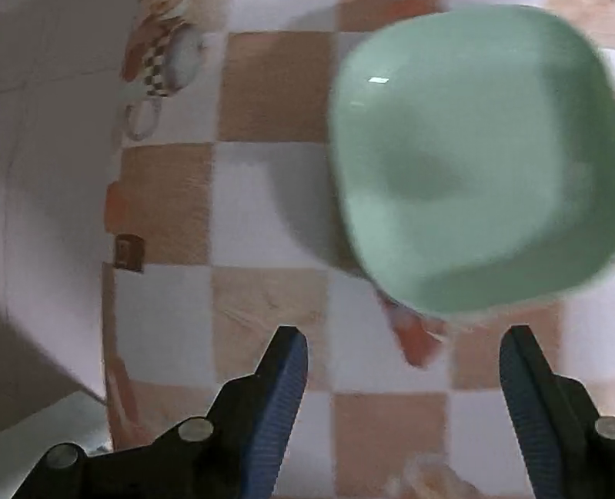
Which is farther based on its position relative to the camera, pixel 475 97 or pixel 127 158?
pixel 127 158

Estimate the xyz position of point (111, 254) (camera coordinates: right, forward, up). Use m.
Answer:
(-0.113, 0.256, -0.004)

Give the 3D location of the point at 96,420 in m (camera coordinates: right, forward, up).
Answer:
(-0.409, 0.790, -0.320)

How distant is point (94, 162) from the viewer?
2.851 feet

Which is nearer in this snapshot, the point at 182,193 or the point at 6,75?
the point at 182,193

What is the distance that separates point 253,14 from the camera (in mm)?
245

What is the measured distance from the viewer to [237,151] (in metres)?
0.24

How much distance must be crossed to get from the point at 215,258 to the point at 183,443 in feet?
0.56

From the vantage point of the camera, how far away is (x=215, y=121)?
0.25 meters

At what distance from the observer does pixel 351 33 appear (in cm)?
23.9

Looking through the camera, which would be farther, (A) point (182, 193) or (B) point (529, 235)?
(A) point (182, 193)

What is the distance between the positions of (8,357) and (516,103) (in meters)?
1.11

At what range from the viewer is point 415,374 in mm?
232

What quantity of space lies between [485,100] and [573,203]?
0.07 metres

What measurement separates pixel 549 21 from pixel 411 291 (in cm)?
14.6

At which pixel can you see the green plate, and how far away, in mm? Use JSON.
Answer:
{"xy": [479, 157], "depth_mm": 213}

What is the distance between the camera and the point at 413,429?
0.23 m

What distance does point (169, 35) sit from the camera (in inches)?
9.87

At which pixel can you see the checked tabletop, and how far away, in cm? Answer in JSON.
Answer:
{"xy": [291, 149], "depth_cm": 24.1}
